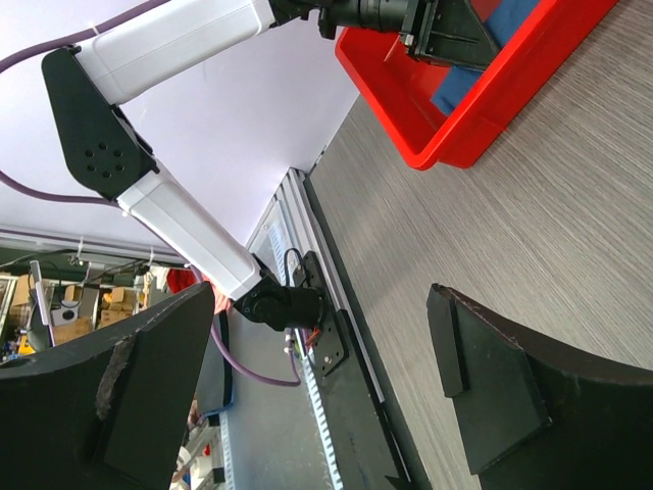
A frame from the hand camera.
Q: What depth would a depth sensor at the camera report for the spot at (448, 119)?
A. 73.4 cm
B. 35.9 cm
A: B
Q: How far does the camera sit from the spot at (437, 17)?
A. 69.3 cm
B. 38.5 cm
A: B
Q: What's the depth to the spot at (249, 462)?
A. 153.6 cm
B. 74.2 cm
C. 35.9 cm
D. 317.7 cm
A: B
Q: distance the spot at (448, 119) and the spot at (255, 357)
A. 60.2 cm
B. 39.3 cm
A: A
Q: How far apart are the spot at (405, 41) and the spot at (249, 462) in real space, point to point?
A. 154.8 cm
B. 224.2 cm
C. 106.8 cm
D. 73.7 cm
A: D
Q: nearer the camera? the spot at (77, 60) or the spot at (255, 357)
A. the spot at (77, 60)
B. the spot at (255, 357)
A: A
